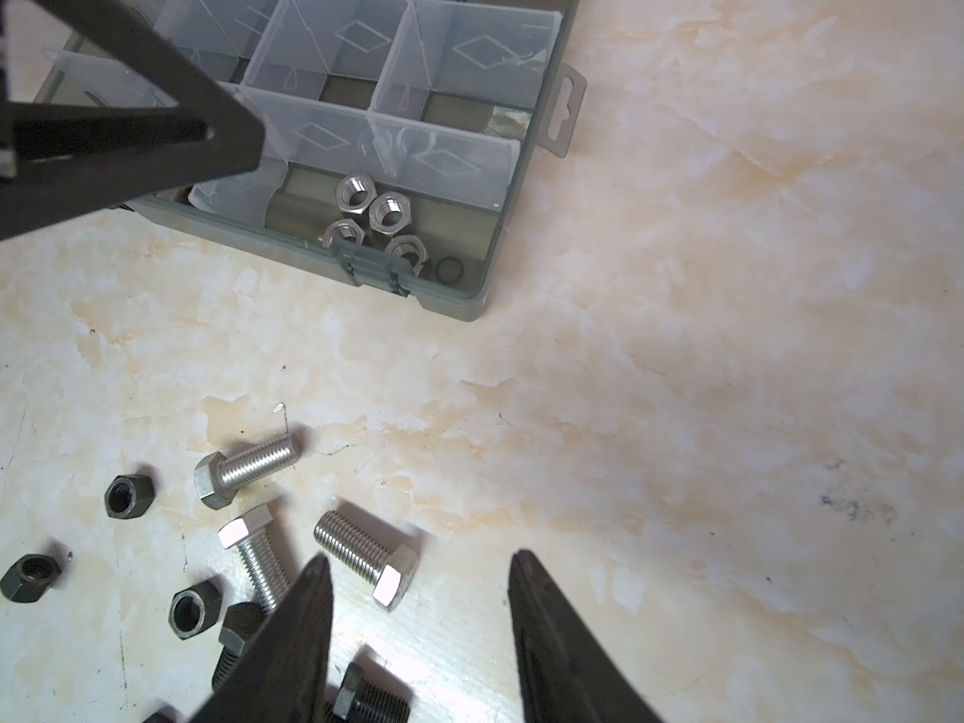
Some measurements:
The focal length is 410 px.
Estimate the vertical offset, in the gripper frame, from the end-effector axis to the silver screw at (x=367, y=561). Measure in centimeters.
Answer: It's 8 centimeters down in the gripper's frame.
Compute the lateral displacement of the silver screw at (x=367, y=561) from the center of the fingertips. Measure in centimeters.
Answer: 2 centimeters left or so.
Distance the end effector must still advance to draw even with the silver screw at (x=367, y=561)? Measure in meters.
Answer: 0.06 meters.
